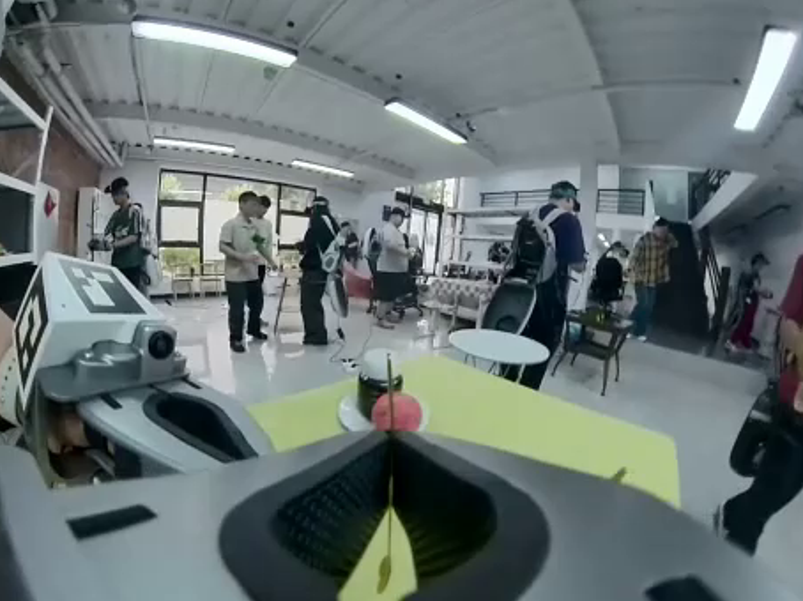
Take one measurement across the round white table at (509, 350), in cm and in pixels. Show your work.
True span ≈ 44.4 cm
Edges: (450, 340), (546, 357)
Span in the image = sqrt((546 - 450)^2 + (357 - 340)^2) = 97 px
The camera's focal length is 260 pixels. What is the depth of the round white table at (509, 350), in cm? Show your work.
Distance from the camera = focal length * true span / span in the image = 260 * 44.4 / 97 = 119.0 cm
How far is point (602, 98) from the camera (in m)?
1.45
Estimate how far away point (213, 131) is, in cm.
261.0
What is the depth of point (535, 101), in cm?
184.3
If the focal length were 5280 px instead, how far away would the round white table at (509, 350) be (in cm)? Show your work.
Distance from the camera = focal length * true span / span in the image = 5280 * 44.4 / 97 = 2416.8 cm
